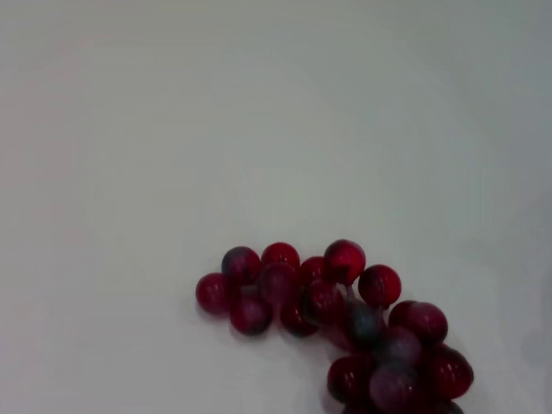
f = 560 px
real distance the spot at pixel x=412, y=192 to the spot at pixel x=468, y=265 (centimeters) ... 5
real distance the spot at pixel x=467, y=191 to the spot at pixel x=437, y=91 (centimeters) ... 9
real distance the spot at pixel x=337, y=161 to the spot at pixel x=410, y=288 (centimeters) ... 9
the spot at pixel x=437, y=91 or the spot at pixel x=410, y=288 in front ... spot at pixel x=410, y=288
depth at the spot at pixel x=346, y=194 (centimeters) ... 31
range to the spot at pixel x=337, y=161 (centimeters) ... 33
